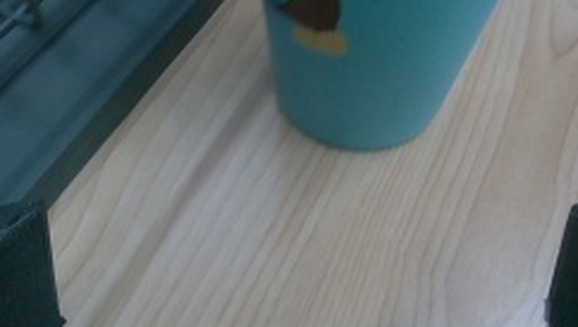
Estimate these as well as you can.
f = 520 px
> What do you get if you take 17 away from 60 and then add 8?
You get 51, since 60 minus 17 is 43 and 43 plus 8 is 51.
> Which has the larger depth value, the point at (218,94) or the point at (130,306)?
point at (218,94)
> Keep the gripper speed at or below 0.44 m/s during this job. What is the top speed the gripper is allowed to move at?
0.44 m/s
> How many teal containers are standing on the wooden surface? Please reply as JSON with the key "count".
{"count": 1}
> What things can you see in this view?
I can see the lower part of a teal cup with a brown and tan design, a pale wood-grain surface, a dark-edged object at the upper left, and dark gripper tips at the lower corners.
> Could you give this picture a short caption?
Close view of a wood-grain tabletop
